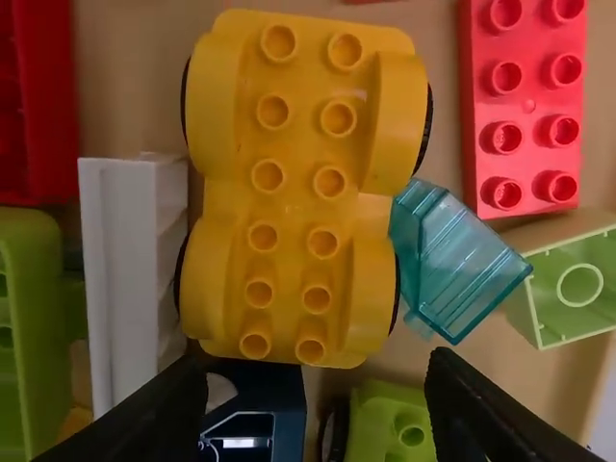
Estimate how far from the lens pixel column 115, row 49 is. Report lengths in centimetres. Roughly 11.4 centimetres
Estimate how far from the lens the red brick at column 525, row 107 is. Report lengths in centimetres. Roughly 10.8 centimetres
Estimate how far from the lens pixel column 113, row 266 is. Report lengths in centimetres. Roughly 8.7 centimetres
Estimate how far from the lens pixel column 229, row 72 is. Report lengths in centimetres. Roughly 8.8 centimetres
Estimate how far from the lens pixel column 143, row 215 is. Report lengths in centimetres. Roughly 8.5 centimetres
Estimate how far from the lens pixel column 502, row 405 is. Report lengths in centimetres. Roughly 6.4 centimetres
